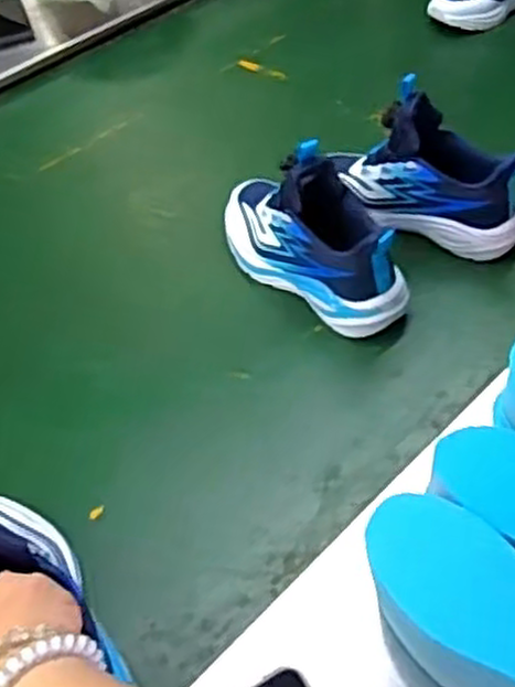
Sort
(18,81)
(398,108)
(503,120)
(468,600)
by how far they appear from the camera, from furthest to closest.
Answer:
1. (18,81)
2. (503,120)
3. (398,108)
4. (468,600)

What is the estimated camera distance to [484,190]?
72.5cm

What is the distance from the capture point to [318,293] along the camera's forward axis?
2.446 ft

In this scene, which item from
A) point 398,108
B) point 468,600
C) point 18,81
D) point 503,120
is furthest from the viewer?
point 18,81

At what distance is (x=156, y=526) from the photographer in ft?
2.170

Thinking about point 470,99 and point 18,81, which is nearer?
point 470,99

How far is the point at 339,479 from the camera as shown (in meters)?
0.648

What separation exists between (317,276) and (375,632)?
316 millimetres

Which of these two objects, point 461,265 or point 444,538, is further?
point 461,265

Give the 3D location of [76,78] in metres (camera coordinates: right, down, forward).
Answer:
(-0.237, -0.350, 1.085)

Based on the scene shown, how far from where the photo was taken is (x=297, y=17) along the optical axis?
113.8cm

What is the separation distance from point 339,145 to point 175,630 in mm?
607

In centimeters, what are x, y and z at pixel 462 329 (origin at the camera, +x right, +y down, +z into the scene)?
(17.9, -1.3, 71.5)

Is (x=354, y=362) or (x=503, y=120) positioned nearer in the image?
(x=354, y=362)

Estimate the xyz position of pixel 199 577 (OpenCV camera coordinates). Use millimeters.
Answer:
(-41, 167, 622)

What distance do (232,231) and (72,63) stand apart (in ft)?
1.480

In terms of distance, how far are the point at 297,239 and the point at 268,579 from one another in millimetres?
287

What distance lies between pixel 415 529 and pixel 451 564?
1.14 inches

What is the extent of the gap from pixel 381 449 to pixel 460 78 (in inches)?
21.46

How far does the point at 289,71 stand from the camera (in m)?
1.051

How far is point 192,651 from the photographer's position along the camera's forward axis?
583mm

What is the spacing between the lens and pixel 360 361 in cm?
72.4

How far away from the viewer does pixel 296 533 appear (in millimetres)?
625
